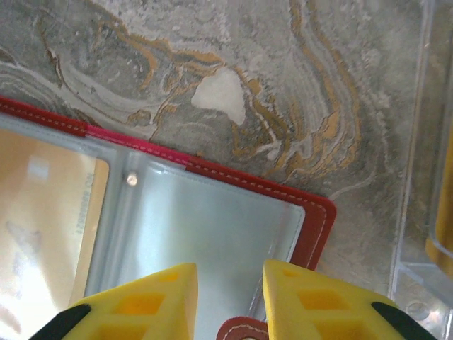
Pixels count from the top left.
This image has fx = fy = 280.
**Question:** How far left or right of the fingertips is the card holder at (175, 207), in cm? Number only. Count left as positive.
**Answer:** 2.1

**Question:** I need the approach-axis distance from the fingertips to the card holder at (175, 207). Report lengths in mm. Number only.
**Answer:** 20

